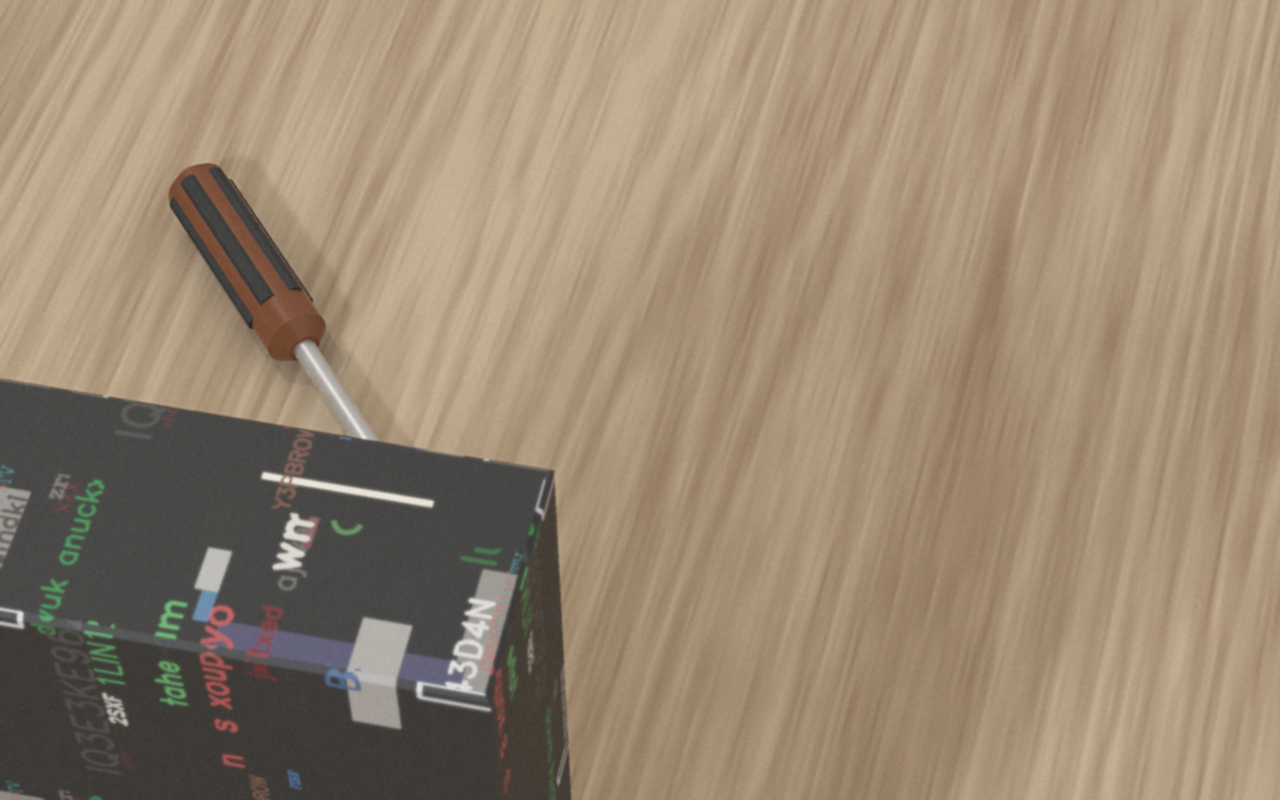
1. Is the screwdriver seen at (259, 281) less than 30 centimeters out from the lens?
No.
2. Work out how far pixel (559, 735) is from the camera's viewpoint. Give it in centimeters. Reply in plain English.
The depth of pixel (559, 735) is 42.8 centimeters.
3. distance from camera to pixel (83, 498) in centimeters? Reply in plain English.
Looking through the camera, pixel (83, 498) is about 38.3 centimeters away.
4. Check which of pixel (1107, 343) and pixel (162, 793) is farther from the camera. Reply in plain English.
From the camera's viewpoint, the farther of pixel (1107, 343) and pixel (162, 793) is pixel (1107, 343).
